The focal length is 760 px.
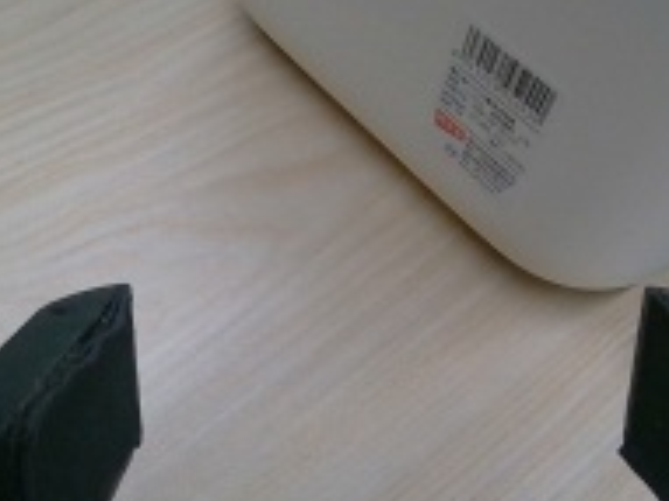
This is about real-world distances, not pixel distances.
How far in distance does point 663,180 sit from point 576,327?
53mm

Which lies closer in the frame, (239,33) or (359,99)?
(359,99)

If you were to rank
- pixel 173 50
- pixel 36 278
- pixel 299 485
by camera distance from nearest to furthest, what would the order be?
pixel 299 485 < pixel 36 278 < pixel 173 50

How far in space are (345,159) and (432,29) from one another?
2.33 inches

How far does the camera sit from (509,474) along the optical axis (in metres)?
0.17

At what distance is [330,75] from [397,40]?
0.114 ft

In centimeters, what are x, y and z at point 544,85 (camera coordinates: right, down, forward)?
(4.2, -3.3, 15.5)

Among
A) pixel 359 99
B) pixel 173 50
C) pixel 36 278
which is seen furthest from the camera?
pixel 173 50

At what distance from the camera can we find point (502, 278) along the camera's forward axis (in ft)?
0.67

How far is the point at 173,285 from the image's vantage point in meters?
0.19

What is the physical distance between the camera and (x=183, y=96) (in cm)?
23.0

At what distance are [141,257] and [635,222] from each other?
11.9 cm

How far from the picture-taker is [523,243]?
0.19m

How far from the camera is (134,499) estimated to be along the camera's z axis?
0.16m

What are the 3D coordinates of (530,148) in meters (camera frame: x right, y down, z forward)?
(0.042, -0.022, 0.166)

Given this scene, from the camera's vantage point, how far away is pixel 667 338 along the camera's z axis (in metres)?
0.09

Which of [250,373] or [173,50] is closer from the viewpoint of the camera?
[250,373]

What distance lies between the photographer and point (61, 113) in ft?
0.72

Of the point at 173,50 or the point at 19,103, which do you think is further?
the point at 173,50

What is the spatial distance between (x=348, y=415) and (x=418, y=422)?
0.02 m

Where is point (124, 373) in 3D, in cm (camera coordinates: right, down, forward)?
(-2.6, 1.5, 9.4)

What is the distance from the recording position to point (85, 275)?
7.50 inches
